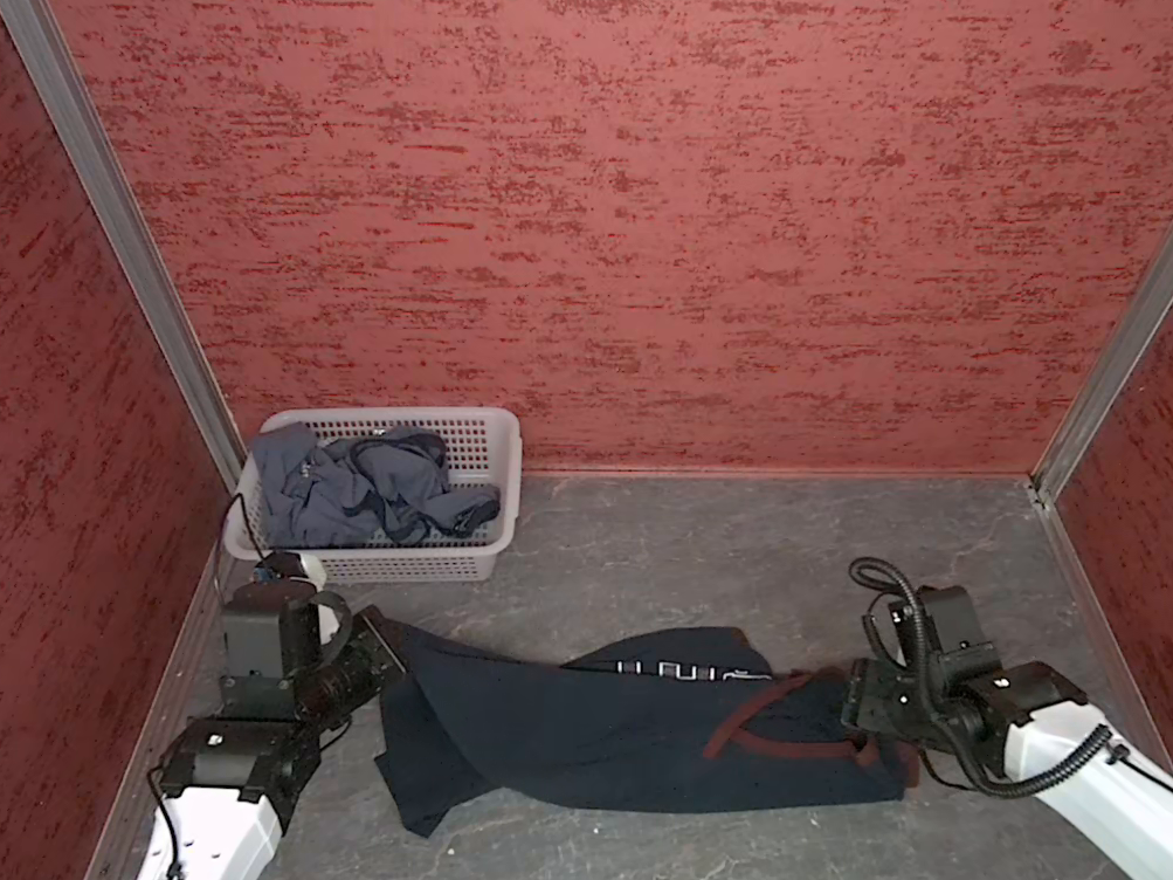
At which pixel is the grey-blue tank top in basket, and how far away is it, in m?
(312, 486), 1.108 m
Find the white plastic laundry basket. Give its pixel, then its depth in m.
(483, 446), 1.204 m
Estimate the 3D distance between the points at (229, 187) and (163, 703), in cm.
61.4
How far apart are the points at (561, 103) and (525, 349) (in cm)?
31.5
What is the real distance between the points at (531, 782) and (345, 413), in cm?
58.7
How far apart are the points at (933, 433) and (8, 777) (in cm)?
117.2
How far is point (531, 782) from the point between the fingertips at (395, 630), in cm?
23.9
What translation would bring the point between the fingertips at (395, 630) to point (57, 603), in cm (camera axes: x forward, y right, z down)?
6.0, -36.1, -2.2
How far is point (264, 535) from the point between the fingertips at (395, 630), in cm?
37.4
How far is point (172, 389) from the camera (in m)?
1.11
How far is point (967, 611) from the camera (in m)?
0.69
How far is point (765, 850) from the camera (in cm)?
89.6
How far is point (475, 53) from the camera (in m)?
0.83
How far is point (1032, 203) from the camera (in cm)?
95.4
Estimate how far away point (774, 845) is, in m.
0.90
